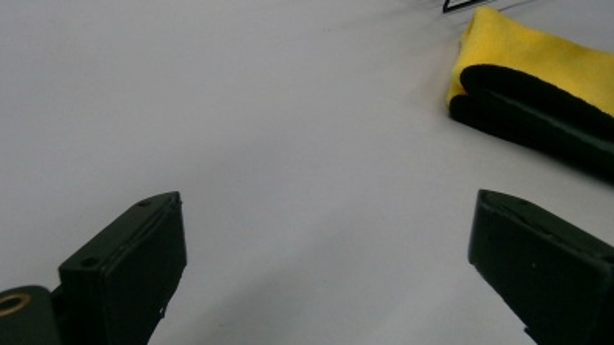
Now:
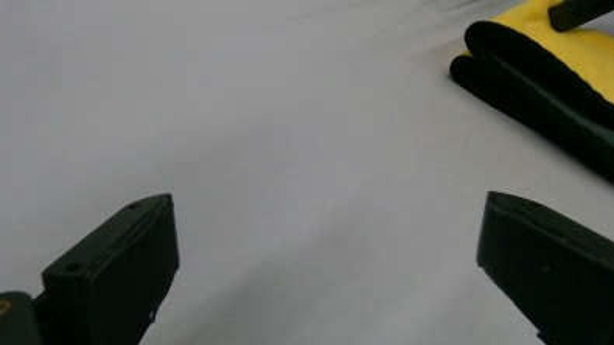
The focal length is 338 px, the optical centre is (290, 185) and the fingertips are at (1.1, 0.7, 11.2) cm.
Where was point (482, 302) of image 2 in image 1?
[479, 303]
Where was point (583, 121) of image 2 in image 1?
[587, 139]
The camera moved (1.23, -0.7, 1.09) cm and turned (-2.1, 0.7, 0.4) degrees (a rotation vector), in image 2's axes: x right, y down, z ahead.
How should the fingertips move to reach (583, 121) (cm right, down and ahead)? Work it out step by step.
Same point in image 1: (587, 139)
Lens distortion: small
With the camera's turn undone = (587, 139) rotated by (2.1, -0.7, -0.4) degrees = (581, 125)
Parallax in y = 125 - 121 = 4 px, too small to triangulate
Depth ≈ 19.6 cm
Right of the camera ≈ 17.2 cm
Down from the camera ≈ -3.8 cm
From the fingertips = (right, down, depth) - fingertips = (17.2, -3.8, 19.6) - (1.1, 0.7, 11.2) = (16.1, -4.5, 8.4) cm
If I closed now, would that point be between the fingertips? no
